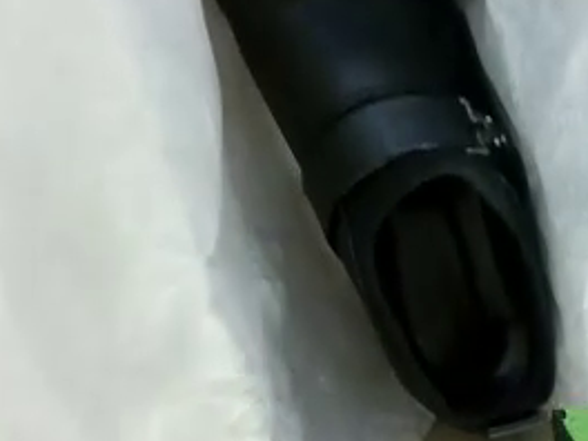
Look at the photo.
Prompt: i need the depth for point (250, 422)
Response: 27.1cm

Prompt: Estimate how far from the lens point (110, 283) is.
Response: 27.4cm

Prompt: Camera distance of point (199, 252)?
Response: 25.5cm

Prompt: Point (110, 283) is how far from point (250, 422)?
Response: 6.9cm

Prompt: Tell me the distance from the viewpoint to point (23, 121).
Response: 26.5cm

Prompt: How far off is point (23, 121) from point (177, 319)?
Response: 8.7cm

